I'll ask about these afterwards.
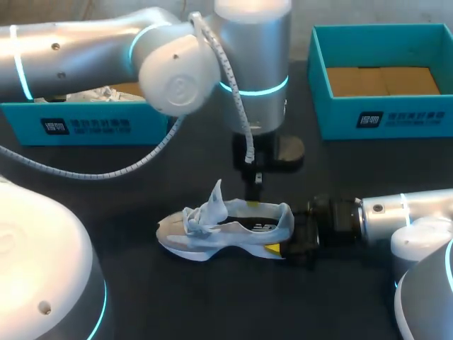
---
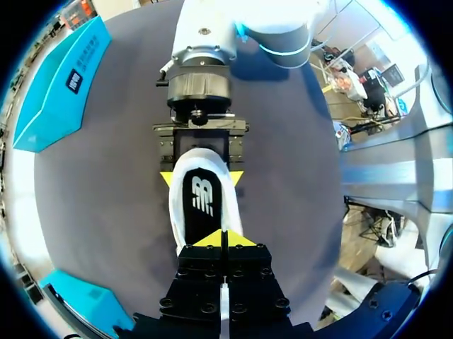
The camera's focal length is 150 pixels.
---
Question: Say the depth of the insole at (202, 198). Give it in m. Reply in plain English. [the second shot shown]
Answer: Looking through the camera, the insole at (202, 198) is about 0.217 m away.

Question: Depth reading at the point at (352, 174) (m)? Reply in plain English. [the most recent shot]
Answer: Relative to the camera, the point at (352, 174) sits at a depth of 0.492 m.

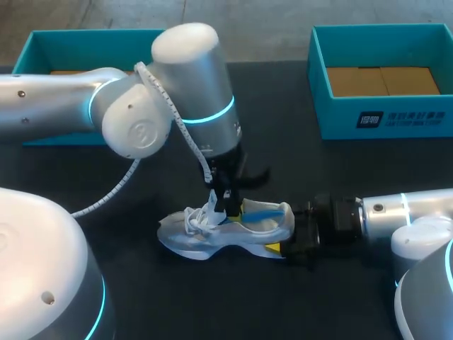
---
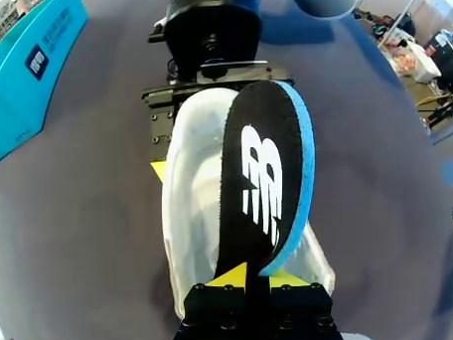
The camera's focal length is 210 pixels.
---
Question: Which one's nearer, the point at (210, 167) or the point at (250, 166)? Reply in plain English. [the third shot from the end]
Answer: Of the point at (210, 167) and the point at (250, 166), the camera is closer to the point at (210, 167).

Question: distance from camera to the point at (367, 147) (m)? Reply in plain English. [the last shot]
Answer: The point at (367, 147) appears at a camera distance of 0.224 m.

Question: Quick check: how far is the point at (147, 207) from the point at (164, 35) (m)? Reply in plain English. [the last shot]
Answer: Measured in 3D, the distance from the point at (147, 207) to the point at (164, 35) is 0.161 m.

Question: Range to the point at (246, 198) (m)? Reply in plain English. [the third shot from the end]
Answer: From where the picture was taken, the point at (246, 198) is about 0.266 m away.

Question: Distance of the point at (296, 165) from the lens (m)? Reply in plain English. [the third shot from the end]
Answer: Looking through the camera, the point at (296, 165) is about 0.286 m away.

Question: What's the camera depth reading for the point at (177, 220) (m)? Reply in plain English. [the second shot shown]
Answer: Relative to the camera, the point at (177, 220) sits at a depth of 0.167 m.

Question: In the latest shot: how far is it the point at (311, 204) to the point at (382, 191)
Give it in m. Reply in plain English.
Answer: The distance from the point at (311, 204) to the point at (382, 191) is 0.102 m.

